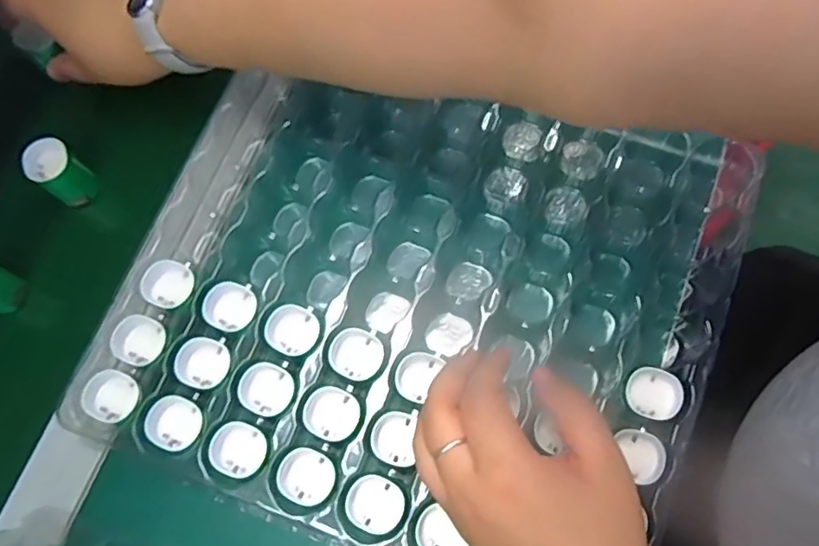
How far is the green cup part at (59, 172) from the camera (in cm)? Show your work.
Endpoints: (28, 143), (88, 205)
True span ≈ 5.7 cm
Apparent span = sqrt((88 - 28)^2 + (205 - 143)^2) = 86 px
Focal length ≈ 590 px
Depth = focal length * true span / apparent span = 590 * 5.7 / 86 = 39.1 cm
